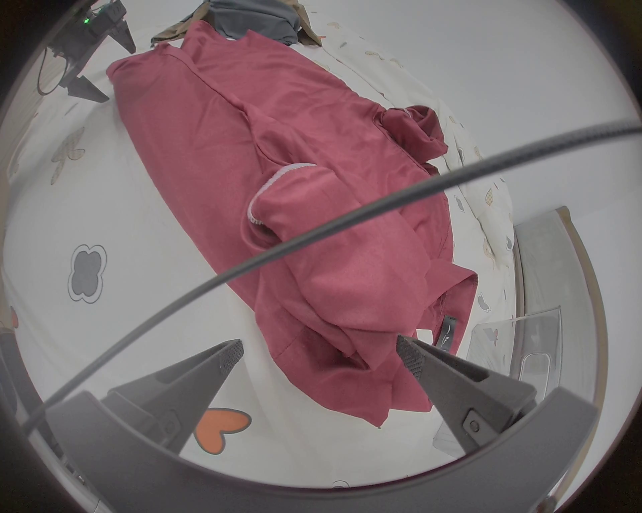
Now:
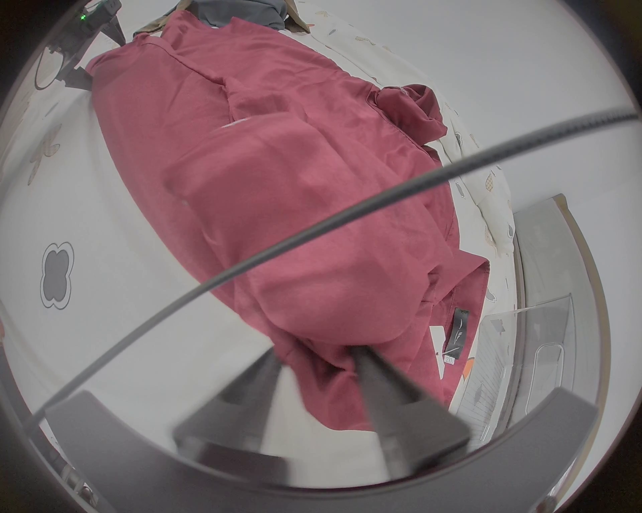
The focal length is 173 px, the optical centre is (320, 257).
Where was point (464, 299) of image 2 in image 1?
[453, 307]
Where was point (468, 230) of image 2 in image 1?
[464, 243]
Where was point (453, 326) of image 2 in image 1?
[441, 331]
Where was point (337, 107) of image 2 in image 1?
[345, 130]
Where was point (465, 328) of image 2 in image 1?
[452, 333]
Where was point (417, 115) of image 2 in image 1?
[419, 136]
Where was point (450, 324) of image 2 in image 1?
[439, 329]
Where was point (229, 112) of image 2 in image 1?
[254, 141]
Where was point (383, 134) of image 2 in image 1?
[386, 155]
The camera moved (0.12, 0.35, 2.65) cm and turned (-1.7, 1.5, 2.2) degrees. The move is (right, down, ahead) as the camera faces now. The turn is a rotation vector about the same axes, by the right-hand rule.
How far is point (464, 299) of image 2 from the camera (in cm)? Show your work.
Same point in image 1: (453, 307)
Lens distortion: too large to triangulate
Estimated depth ≈ 15.0 cm
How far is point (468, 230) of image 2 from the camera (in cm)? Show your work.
Same point in image 1: (464, 243)
Lens distortion: too large to triangulate
Estimated depth ≈ 25.9 cm
